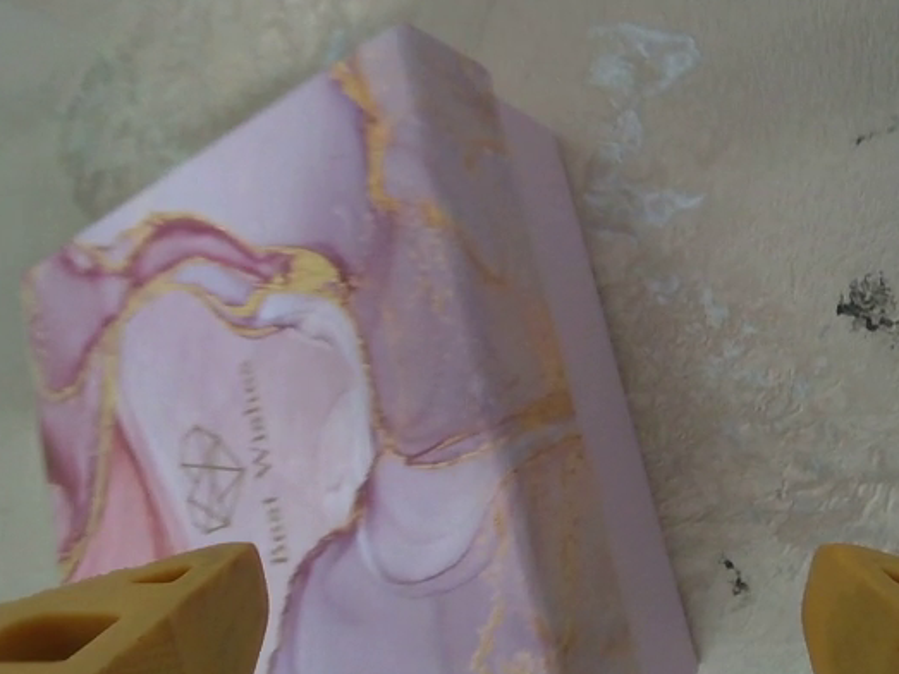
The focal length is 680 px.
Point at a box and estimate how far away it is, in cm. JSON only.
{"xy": [325, 351], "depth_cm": 13.6}
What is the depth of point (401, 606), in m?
0.126
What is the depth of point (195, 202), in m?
0.156
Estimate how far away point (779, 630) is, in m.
0.159
